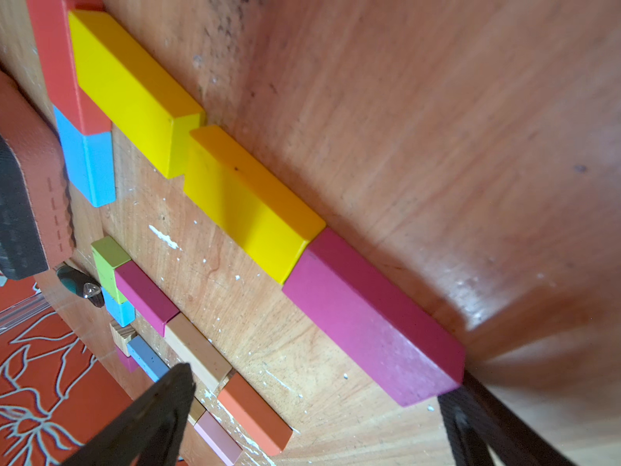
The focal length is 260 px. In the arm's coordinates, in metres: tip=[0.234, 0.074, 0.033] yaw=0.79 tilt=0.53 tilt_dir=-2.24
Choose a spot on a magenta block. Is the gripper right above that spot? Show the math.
Magenta block: pixel (380, 327)
Going straight down, the gripper lands at: (349, 324)
Error right in the image ≈ 0.016 m
Error up in the image ≈ 0.023 m
Image right, in the arm's axes = (cos(yaw), sin(yaw)) = (cos(0.79), sin(0.79)) = (0.704, 0.710)
Image up, in the arm's axes = (-sin(yaw), cos(yaw)) = (-0.710, 0.704)
Move = error right × image right + error up × image up = 0.016 × (0.704, 0.710) + 0.023 × (-0.710, 0.704) = (-0.005, 0.028) m
Target = tip + move = (0.234, 0.074) + (-0.005, 0.028) = (0.229, 0.102) m
Length of the move = √((-0.005)² + 0.028²) = 0.028 m
Lined up (within 0.02 m)? 0.028 ≥ 0.02, so no
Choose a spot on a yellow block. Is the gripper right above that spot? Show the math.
Yellow block: pixel (134, 91)
Going straight down, the gripper lands at: (349, 324)
Error right in the image ≈ -0.088 m
Error up in the image ≈ 0.085 m
Image right, in the arm's axes = (cos(yaw), sin(yaw)) = (cos(0.79), sin(0.79)) = (0.704, 0.710)
Image up, in the arm's axes = (-sin(yaw), cos(yaw)) = (-0.710, 0.704)
Move = error right × image right + error up × image up = -0.088 × (0.704, 0.710) + 0.085 × (-0.710, 0.704) = (-0.122, -0.003) m
Target = tip + move = (0.234, 0.074) + (-0.122, -0.003) = (0.112, 0.071) m
Length of the move = √((-0.122)² + (-0.003)²) = 0.122 m
Lined up (within 0.02 m)? 0.122 ≥ 0.02, so no
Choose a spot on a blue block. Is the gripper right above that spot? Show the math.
Blue block: pixel (88, 151)
Going straight down, the gripper lands at: (349, 324)
Error right in the image ≈ -0.158 m
Error up in the image ≈ 0.053 m
Image right, in the arm's axes = (cos(yaw), sin(yaw)) = (cos(0.79), sin(0.79)) = (0.704, 0.710)
Image up, in the arm's axes = (-sin(yaw), cos(yaw)) = (-0.710, 0.704)
Move = error right × image right + error up × image up = -0.158 × (0.704, 0.710) + 0.053 × (-0.710, 0.704) = (-0.149, -0.075) m
Target = tip + move = (0.234, 0.074) + (-0.149, -0.075) = (0.085, -0.001) m
Length of the move = √((-0.149)² + (-0.075)²) = 0.167 m
Lined up (within 0.02 m)? 0.167 ≥ 0.02, so no
